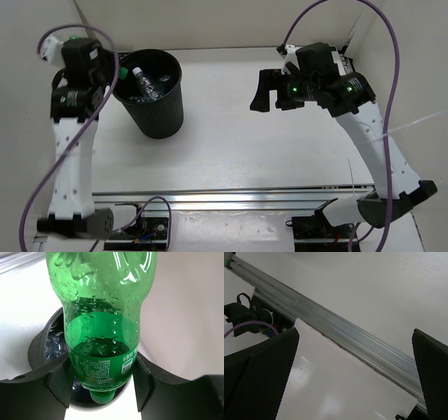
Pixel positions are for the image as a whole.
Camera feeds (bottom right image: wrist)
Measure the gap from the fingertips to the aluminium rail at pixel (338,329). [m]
0.395 m

